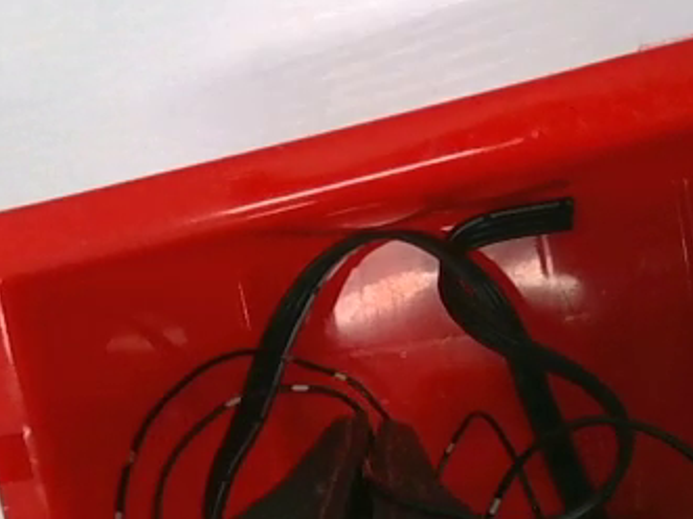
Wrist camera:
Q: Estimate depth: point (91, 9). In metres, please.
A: About 0.205 m.
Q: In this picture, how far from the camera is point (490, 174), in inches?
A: Its depth is about 3.9 in.
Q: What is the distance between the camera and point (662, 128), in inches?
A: 3.6 in or so.
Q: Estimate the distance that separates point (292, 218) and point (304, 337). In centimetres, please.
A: ~7.5 cm
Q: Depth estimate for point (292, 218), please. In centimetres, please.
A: Estimated at 10.7 cm.
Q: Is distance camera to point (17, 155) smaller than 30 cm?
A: Yes.
